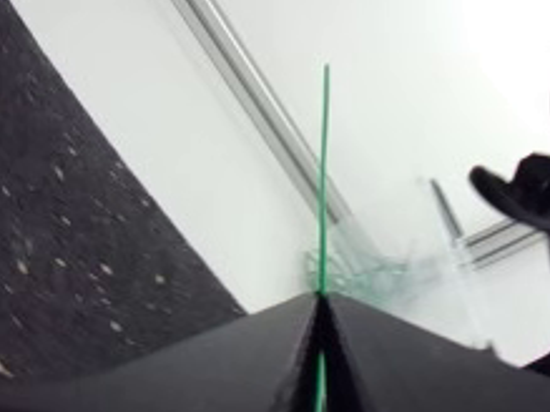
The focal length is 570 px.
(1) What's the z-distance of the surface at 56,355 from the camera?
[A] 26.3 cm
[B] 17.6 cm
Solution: A
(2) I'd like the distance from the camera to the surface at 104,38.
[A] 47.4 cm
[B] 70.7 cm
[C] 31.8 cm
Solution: A
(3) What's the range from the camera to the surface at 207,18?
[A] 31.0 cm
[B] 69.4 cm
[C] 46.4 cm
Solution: B
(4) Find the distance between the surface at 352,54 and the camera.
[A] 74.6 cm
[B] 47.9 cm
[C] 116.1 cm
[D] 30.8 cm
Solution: A
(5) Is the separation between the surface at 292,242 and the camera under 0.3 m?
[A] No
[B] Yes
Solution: A
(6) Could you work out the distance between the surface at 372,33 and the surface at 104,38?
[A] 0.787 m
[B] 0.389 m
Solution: B
